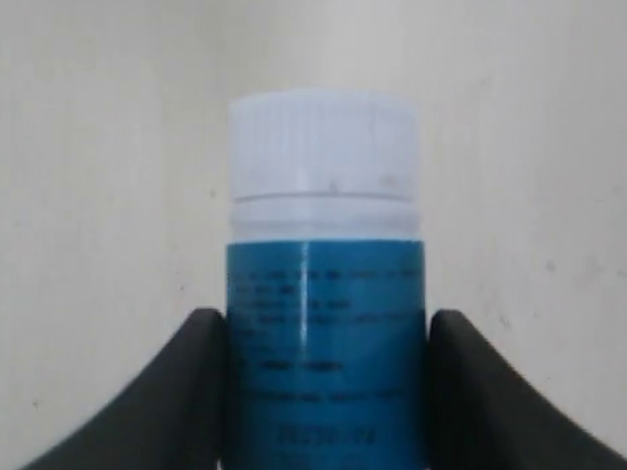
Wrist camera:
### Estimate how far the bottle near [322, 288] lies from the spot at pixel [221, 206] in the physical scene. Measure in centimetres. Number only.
7.7

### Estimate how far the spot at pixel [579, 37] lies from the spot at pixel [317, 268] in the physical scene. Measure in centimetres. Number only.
19.3

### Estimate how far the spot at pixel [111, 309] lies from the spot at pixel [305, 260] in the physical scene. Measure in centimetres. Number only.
7.3

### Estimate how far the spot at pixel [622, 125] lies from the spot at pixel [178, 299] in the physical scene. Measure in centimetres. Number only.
18.4

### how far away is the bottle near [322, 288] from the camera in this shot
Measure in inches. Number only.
4.0

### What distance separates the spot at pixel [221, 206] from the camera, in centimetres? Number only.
17.3

